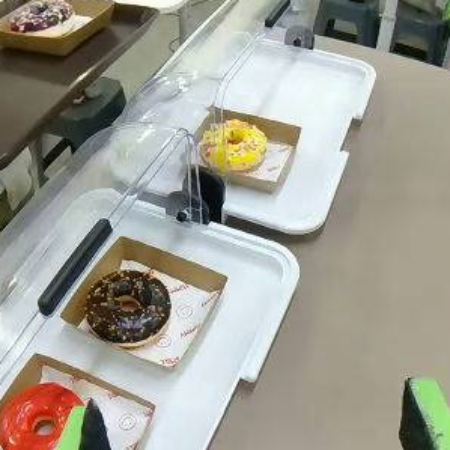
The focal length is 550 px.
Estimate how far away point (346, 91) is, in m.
0.893
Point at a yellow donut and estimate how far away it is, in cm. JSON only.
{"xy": [234, 145], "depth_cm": 75.3}
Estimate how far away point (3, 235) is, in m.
0.465
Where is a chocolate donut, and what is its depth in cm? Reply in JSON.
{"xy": [127, 304], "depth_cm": 58.1}
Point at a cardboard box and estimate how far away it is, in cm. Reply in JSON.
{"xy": [97, 9], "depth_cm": 64.4}
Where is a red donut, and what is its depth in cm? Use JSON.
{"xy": [44, 402], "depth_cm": 49.5}
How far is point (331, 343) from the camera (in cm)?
58.6
